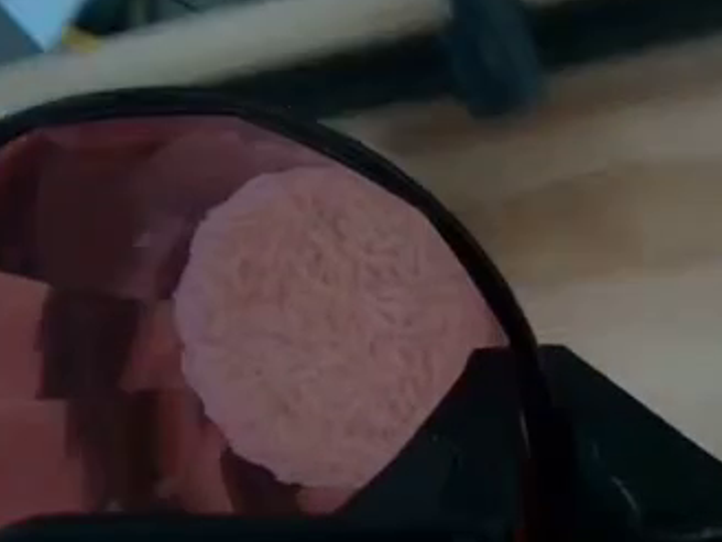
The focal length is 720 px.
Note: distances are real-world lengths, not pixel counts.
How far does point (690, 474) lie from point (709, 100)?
0.168 m

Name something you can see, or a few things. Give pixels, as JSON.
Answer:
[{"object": "glass", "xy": [159, 366]}]

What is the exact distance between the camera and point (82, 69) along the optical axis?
0.821ft

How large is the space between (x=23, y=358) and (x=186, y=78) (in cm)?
11.7

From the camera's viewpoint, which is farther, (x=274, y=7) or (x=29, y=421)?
(x=274, y=7)

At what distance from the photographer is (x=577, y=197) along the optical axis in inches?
8.41

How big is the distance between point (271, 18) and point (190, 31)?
0.096 feet

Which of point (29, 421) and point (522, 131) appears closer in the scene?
point (29, 421)

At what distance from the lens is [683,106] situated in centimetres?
20.0

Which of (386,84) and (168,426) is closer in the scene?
(168,426)

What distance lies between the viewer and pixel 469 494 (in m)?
0.062

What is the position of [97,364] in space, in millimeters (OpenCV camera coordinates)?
(-52, 19, 154)

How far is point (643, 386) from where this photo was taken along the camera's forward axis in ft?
0.715

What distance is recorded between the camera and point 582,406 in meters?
0.081

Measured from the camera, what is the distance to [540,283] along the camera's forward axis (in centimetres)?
22.2

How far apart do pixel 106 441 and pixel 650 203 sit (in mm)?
159

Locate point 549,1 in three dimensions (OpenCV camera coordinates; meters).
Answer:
(0.053, -0.076, 0.194)

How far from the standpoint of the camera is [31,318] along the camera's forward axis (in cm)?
14.8
